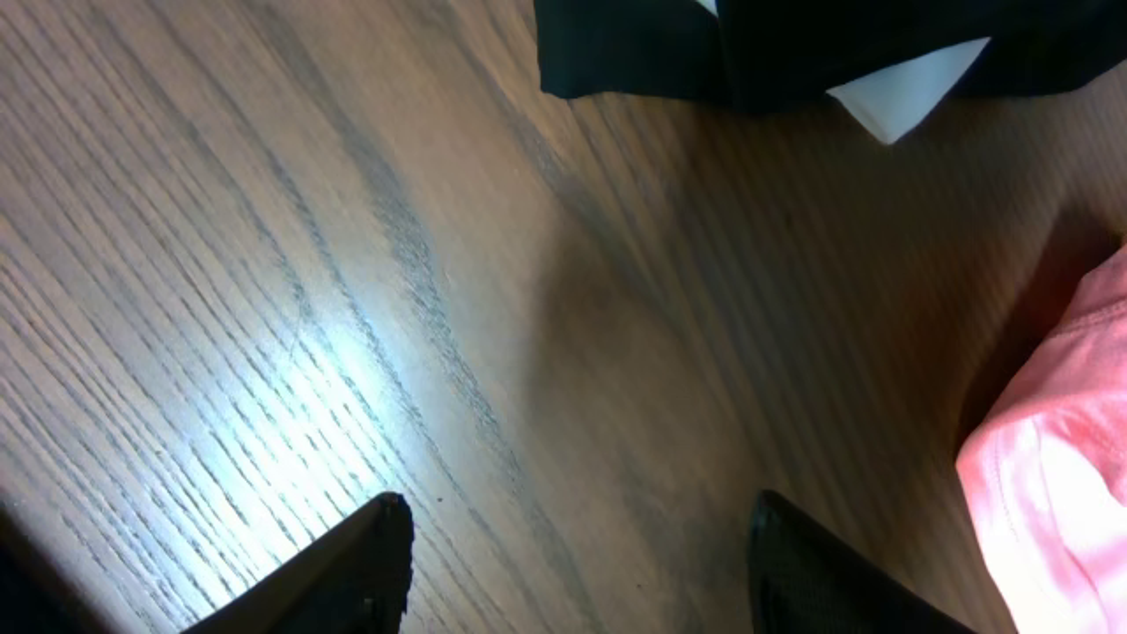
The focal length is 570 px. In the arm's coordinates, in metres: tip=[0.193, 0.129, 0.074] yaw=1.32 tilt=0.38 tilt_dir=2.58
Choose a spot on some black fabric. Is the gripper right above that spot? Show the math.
Black fabric: at (758, 60)
Spot straight below the gripper: (531, 399)
Gap right in the picture ~ 0.041 m
Gap up in the picture ~ 0.084 m
Picture right, in the arm's axes = (cos(yaw), sin(yaw)) = (cos(1.32), sin(1.32)) = (0.248, 0.969)
Picture up, in the arm's axes = (-sin(yaw), cos(yaw)) = (-0.969, 0.248)
Move = gap right * picture right + gap up * picture up = 0.041 * (0.248, 0.969) + 0.084 * (-0.969, 0.248) = (-0.071, 0.061) m
Goal = tip + move = (0.193, 0.129) + (-0.071, 0.061) = (0.122, 0.190) m
Length of the move = sqrt((-0.071)**2 + 0.061**2) = 0.094 m
Lined up (within 0.02 m)? 0.094 >= 0.02, so no
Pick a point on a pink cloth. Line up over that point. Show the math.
Pink cloth: at (1043, 457)
Spot straight below the gripper: (531, 399)
Gap right in the picture ~ 0.161 m
Gap up in the picture ~ -0.017 m
Picture right, in the arm's axes = (cos(yaw), sin(yaw)) = (cos(1.32), sin(1.32)) = (0.248, 0.969)
Picture up, in the arm's axes = (-sin(yaw), cos(yaw)) = (-0.969, 0.248)
Move = gap right * picture right + gap up * picture up = 0.161 * (0.248, 0.969) + (-0.017) * (-0.969, 0.248) = (0.056, 0.152) m
Goal = tip + move = (0.193, 0.129) + (0.056, 0.152) = (0.249, 0.281) m
Length of the move = sqrt(0.056**2 + 0.152**2) = 0.162 m
Lined up before the move (within 0.02 m)? 0.162 >= 0.02, so no
